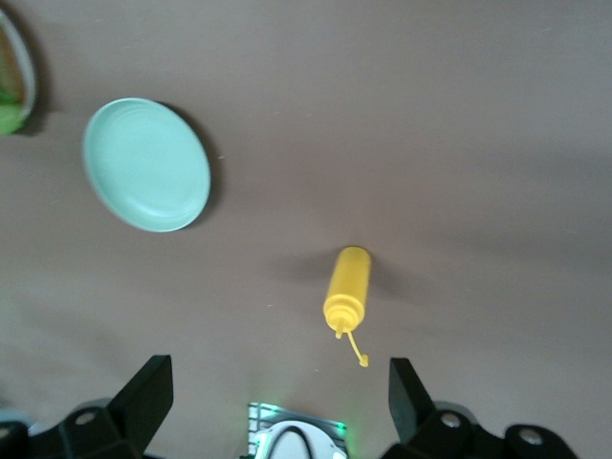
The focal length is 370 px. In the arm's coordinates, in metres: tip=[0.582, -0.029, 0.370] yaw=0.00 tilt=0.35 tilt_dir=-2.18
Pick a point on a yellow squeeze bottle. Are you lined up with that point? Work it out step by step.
Yellow squeeze bottle: pixel (348, 287)
Where the gripper would land: (353, 168)
Gap right in the picture ≈ 0.008 m
Gap up in the picture ≈ -0.112 m
Picture right, in the arm's axes = (cos(yaw), sin(yaw)) = (cos(0.00), sin(0.00)) = (1.000, 0.000)
Picture up, in the arm's axes = (-sin(yaw), cos(yaw)) = (0.000, 1.000)
Move = gap right × picture right + gap up × picture up = 0.008 × (1.000, 0.000) + (-0.112) × (0.000, 1.000) = (0.008, -0.112) m
Goal = tip + move = (0.582, -0.029) + (0.008, -0.112) = (0.590, -0.141) m
Distance to move = √(0.008² + (-0.112)²) = 0.112 m
Lined up (within 0.02 m)? 0.112 ≥ 0.02, so no
